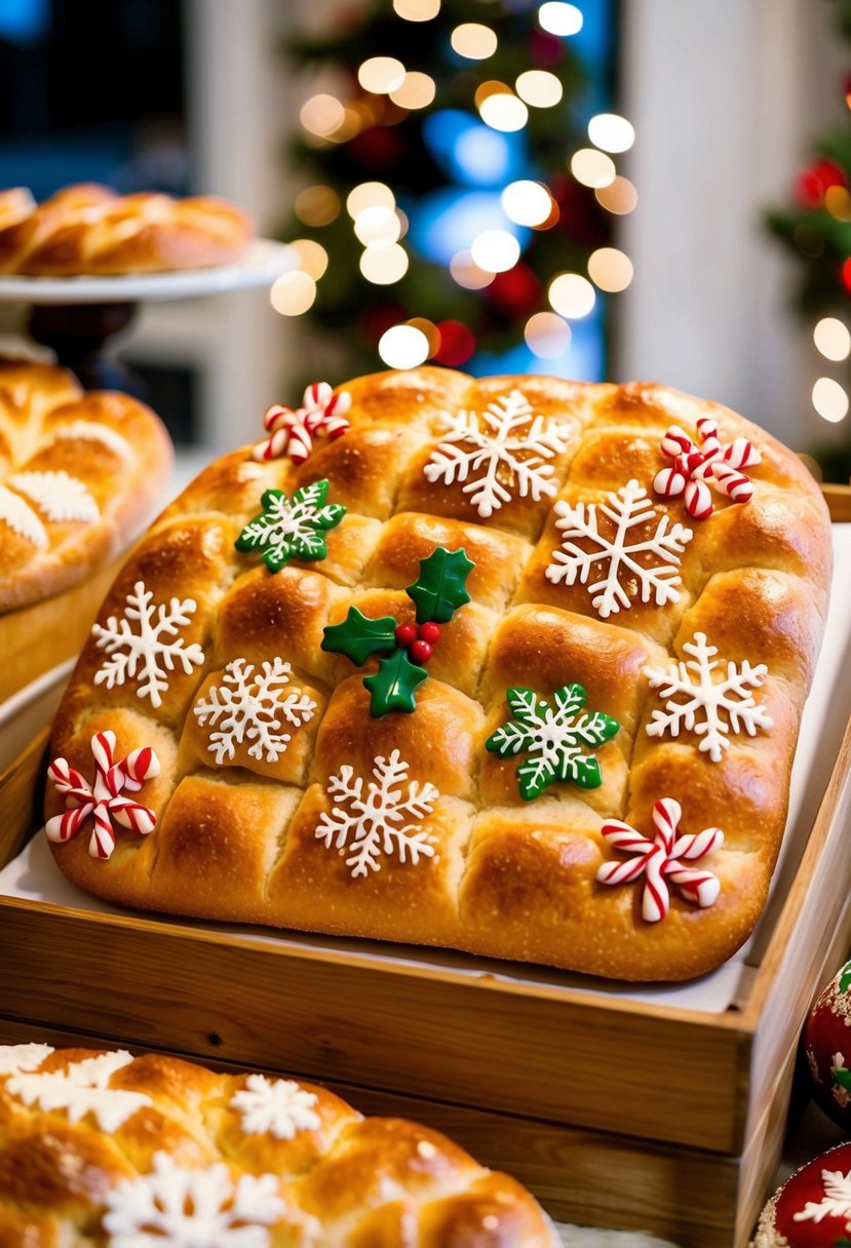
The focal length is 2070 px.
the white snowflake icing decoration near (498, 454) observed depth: 92.2 cm
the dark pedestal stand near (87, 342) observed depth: 124.1 cm
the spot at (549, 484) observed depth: 91.3 cm
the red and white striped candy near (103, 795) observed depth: 87.9 cm
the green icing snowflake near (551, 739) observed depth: 83.7 cm
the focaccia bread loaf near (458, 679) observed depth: 87.0 cm
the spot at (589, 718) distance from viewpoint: 84.0 cm
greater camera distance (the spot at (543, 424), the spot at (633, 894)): the spot at (543, 424)
